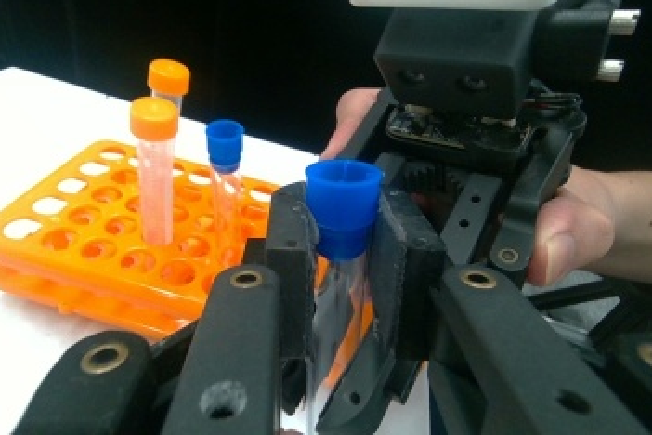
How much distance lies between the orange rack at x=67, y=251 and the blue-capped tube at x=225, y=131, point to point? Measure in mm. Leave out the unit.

110

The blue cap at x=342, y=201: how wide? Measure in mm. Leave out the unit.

16

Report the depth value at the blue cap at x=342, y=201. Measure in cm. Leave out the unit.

10

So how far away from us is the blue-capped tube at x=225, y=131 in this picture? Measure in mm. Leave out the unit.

175

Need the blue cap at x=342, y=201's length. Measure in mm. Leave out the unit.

26

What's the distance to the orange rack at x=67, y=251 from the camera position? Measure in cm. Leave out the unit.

21

